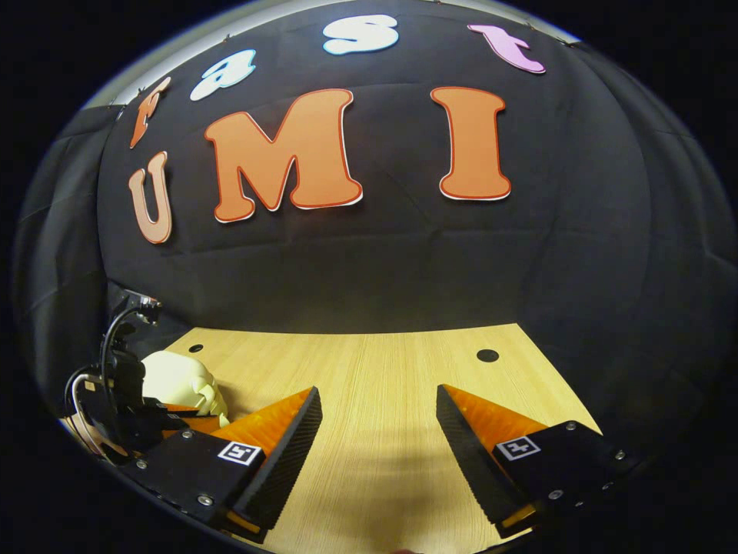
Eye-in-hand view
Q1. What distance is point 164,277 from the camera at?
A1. 604 mm

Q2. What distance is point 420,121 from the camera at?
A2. 389 mm

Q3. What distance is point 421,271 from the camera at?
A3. 544 mm

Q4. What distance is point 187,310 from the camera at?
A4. 660 mm

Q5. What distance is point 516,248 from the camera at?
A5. 496 mm

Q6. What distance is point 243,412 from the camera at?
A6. 381 mm

